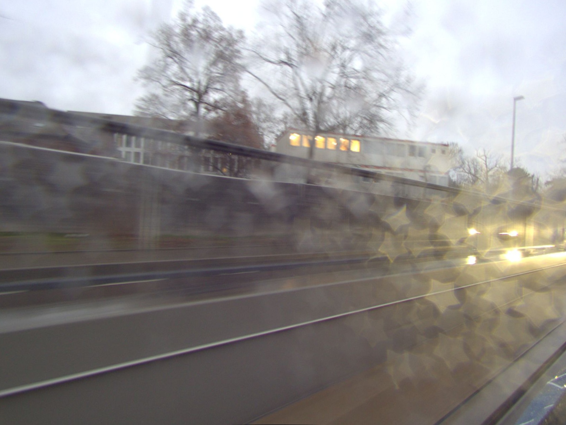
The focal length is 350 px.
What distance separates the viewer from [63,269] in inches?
245

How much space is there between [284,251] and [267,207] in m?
3.39

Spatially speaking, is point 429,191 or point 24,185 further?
point 429,191

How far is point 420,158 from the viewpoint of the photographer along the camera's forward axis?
35432 mm

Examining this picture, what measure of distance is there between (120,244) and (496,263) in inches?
319

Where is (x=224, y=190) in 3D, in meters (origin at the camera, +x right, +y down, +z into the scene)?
(-2.07, -0.73, 12.28)

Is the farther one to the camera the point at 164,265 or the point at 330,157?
the point at 330,157

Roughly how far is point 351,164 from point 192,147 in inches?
755

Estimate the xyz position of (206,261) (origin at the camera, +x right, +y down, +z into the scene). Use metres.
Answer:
(-1.78, 1.08, 8.14)

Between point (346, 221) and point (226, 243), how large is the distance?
7.27 meters

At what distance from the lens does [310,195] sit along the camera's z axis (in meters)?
15.0

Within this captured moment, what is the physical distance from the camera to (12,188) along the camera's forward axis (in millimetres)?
8335

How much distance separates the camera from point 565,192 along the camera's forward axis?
2507 inches

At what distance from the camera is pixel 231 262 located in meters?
8.58

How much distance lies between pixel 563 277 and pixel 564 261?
0.38 meters

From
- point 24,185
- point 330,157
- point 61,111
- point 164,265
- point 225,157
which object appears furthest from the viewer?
point 225,157

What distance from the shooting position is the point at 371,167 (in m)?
34.2

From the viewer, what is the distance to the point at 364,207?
17.5 metres

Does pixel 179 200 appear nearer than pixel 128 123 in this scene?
No

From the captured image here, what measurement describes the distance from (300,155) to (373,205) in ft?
51.0

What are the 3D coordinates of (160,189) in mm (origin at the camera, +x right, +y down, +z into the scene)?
(-3770, -683, 10765)

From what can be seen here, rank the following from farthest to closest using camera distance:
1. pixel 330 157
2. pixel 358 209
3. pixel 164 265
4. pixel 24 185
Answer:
pixel 330 157, pixel 358 209, pixel 24 185, pixel 164 265

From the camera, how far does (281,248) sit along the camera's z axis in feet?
35.7
